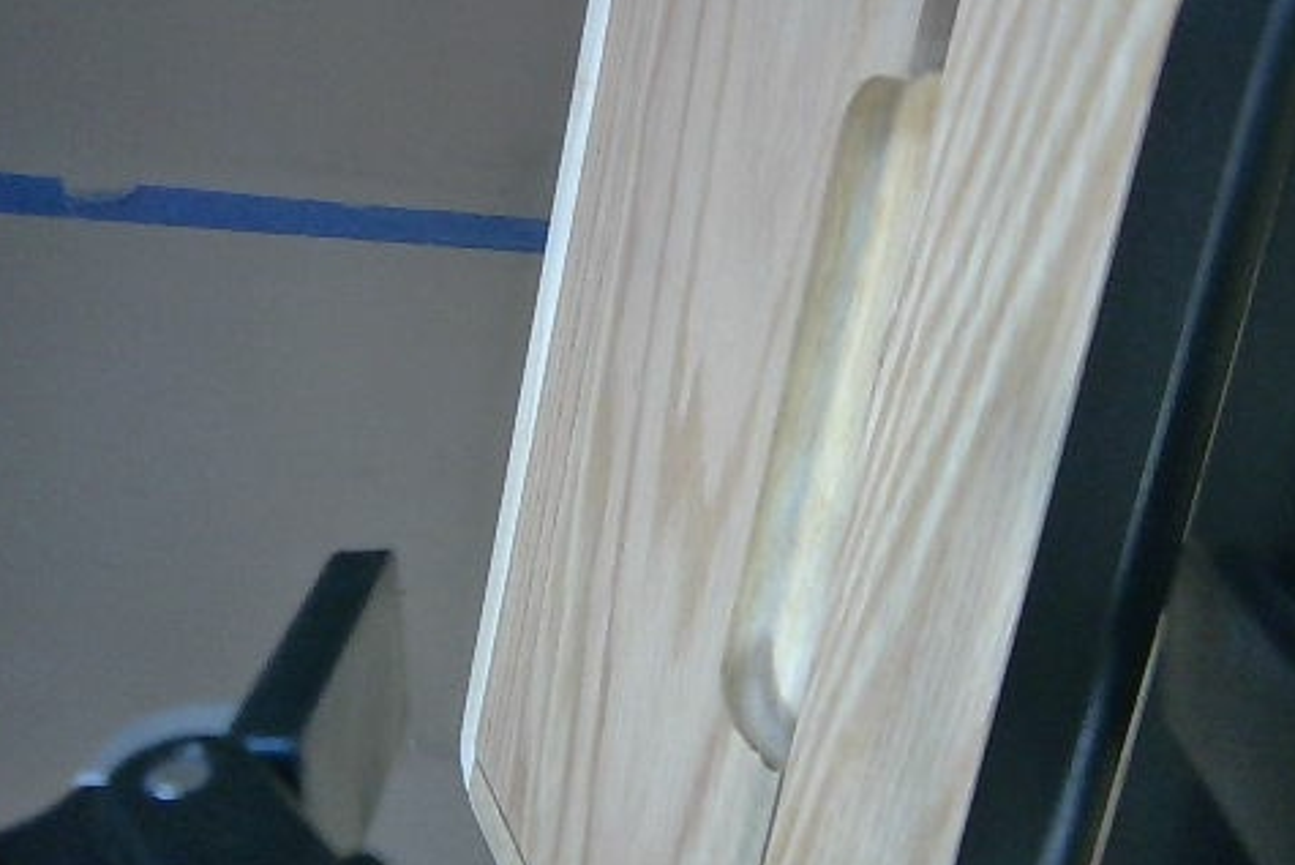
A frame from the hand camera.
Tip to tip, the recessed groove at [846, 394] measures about 12 cm.
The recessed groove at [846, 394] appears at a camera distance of 22 cm.
